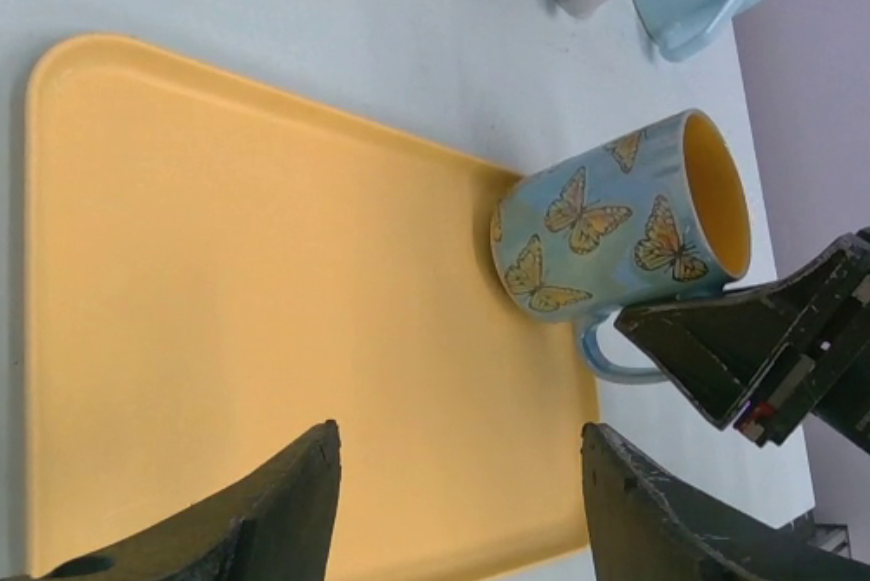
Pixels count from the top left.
Taking the butterfly-patterned mug as zero, is the gripper's sideways error toward the camera's right or left?
left
Within the frame, could more equal-width items be lined up side by side to the right of the butterfly-patterned mug than to its left?
no
Suppose the picture is rotated 270 degrees clockwise. Is the yellow tray at (262, 264) then in the bottom or top half?
bottom
